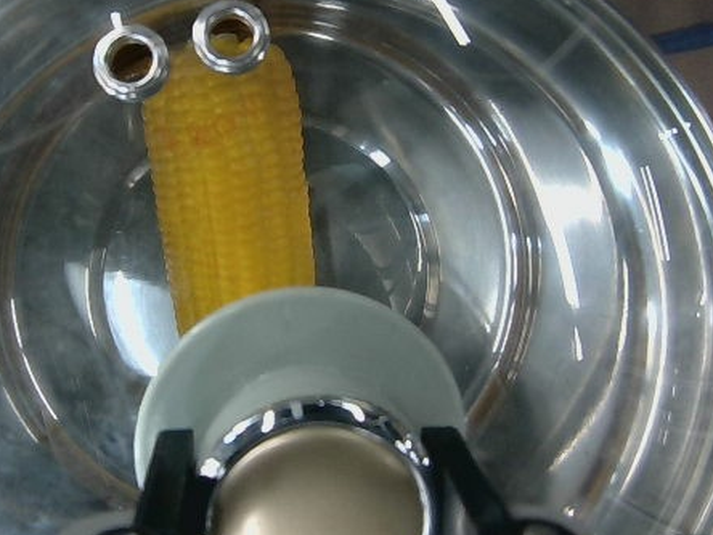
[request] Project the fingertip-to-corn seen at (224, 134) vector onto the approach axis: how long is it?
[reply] 0.076 m.
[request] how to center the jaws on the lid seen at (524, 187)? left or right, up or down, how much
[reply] 0.080 m right, 0.052 m up.
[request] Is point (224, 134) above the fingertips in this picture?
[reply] Yes.
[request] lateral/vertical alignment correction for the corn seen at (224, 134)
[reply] 0.021 m left, 0.071 m up.
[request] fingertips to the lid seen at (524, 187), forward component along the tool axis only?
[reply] 0.097 m.
